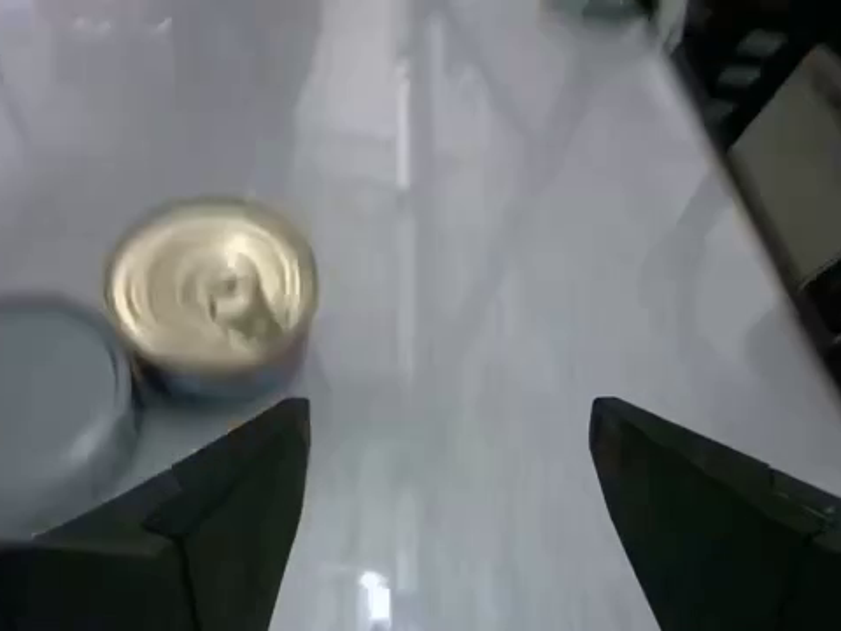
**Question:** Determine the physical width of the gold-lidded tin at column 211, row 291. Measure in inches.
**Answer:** 3.1

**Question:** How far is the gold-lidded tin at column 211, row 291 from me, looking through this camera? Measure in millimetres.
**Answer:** 221

